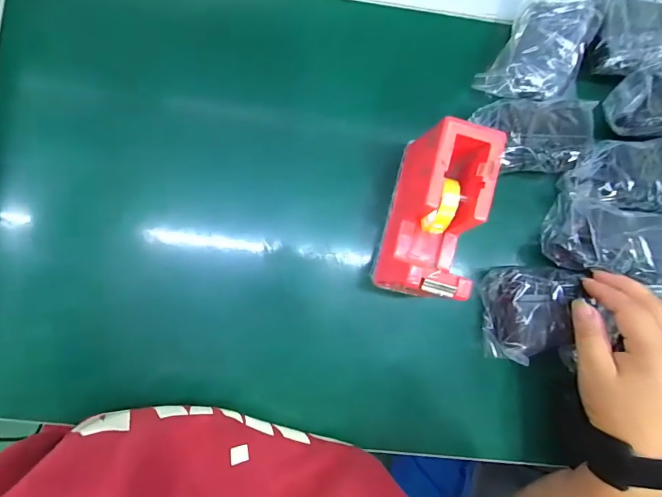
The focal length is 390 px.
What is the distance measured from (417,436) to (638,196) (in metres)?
0.275

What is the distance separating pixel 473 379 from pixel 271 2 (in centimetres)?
41.2

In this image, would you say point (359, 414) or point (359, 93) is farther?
point (359, 93)

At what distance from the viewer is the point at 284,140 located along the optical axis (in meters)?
0.431

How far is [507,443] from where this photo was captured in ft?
1.172

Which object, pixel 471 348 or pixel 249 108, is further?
pixel 249 108

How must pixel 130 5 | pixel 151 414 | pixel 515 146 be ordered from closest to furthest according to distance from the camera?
pixel 151 414, pixel 515 146, pixel 130 5

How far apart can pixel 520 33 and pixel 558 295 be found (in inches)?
8.98

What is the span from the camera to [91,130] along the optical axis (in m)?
0.391

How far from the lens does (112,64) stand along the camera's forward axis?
389 millimetres

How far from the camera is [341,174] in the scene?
0.413 meters

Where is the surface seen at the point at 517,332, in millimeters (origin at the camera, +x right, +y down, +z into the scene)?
(151, 69, 341)

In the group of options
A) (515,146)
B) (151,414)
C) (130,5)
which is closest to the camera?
(151,414)

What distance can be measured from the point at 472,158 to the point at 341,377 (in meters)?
0.210

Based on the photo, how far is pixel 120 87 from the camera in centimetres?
39.8

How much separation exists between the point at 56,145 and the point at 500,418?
1.647ft

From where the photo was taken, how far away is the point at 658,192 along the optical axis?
1.198 feet

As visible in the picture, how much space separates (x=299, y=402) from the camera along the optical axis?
14.05 inches

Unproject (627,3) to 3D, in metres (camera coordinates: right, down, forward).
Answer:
(0.256, -0.214, 0.371)

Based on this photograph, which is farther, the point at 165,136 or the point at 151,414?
the point at 165,136

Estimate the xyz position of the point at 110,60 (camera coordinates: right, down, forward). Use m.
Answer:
(-0.230, -0.196, 0.385)

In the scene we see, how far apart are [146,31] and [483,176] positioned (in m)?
0.359

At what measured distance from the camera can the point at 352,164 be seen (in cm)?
40.8
